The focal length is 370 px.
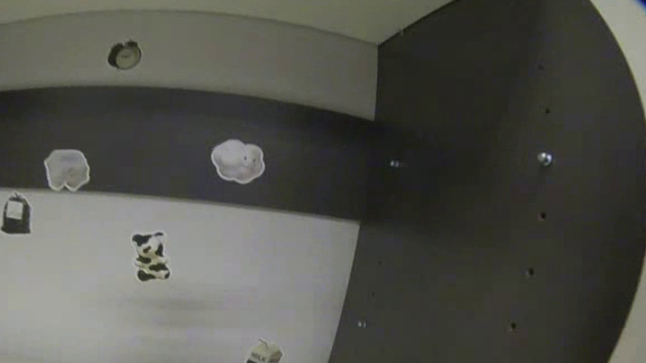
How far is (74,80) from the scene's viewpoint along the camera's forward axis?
1.004 ft

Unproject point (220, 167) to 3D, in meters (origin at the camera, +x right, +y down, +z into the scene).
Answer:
(-0.102, -0.018, 0.353)

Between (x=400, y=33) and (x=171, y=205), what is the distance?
0.322 meters

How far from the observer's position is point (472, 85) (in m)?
0.237

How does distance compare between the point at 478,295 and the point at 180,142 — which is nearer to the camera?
the point at 478,295

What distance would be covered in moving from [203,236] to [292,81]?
8.41 inches

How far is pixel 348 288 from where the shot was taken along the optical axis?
381mm

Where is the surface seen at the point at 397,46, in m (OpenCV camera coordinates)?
(0.088, -0.168, 0.362)

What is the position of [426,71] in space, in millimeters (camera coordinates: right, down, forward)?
(96, -115, 302)

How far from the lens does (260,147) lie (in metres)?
0.367

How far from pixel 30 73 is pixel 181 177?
0.753 feet

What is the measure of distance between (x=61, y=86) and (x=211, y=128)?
175 mm

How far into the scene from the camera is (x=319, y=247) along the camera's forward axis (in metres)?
0.382

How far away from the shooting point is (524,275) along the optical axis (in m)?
0.163

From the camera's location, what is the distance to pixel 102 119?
1.035 ft

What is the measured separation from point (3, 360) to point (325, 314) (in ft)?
1.325

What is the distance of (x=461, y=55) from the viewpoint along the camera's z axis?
25.1cm

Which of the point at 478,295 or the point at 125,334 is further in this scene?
the point at 125,334

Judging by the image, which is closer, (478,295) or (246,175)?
(478,295)

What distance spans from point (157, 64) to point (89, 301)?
30.3cm

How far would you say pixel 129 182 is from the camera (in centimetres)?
32.3
